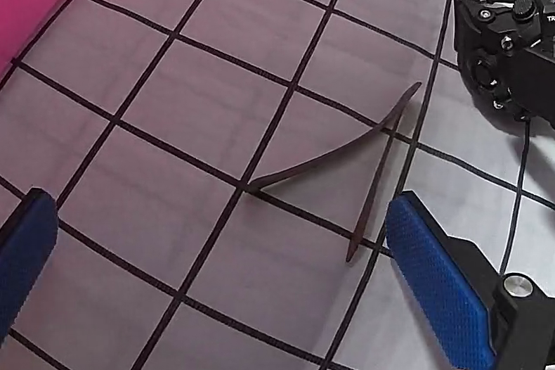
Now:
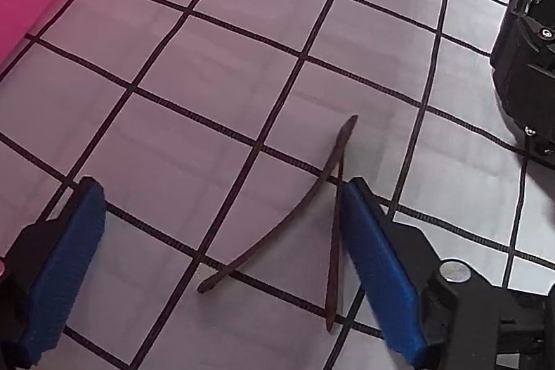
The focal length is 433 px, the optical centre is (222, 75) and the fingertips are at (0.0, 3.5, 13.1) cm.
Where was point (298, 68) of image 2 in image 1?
[325, 19]
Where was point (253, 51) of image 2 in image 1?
[283, 3]
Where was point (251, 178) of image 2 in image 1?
[287, 115]
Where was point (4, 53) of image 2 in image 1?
[48, 5]
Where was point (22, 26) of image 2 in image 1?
out of view
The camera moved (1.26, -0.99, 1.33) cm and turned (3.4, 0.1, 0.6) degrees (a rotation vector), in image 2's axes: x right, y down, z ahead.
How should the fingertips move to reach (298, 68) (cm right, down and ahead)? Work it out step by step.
Same point in image 1: (325, 19)
Lens distortion: too large to triangulate
Depth by eye ~ 15.2 cm
Right of the camera = (x - centre x) * depth / focal length = (298 - 222) * 15.2 / 433 = 2.7 cm
Down from the camera = (y - centre y) * depth / focal length = (68 - 75) * 15.2 / 433 = -0.2 cm
Offset = (right, down, depth) - fingertips = (2.7, -0.2, 15.2) - (0.0, 3.5, 13.1) = (2.7, -3.7, 2.1) cm
If I closed now, would that point be between the fingertips? no
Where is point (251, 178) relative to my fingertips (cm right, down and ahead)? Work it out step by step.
Same point in image 1: (287, 115)
Lens distortion: small
Corrected for the turn = (287, 115) rotated by (-3.4, -0.1, -0.6) degrees = (287, 140)
Parallax in y = 140 - 178 = -38 px
Pixels from centre = 140 - 75 = 65 px
Depth = (focal length * move down - pixels from centre * move ahead) / parallax = (433 * (-0.99) - 65 * 1.33) / (-38) = (-428.67 - 86.45) / (-38) = -515.12 / (-38) = 13.6 cm
Right of the camera = (x - centre x) * depth / focal length = (251 - 222) * 13.6 / 433 = 0.9 cm
Down from the camera = (y - centre y) * depth / focal length = (178 - 75) * 13.6 / 433 = 3.2 cm
Offset = (right, down, depth) - fingertips = (0.9, 3.2, 13.6) - (0.0, 3.5, 13.1) = (0.9, -0.3, 0.5) cm
If I closed now, would that point be between the fingertips? maybe
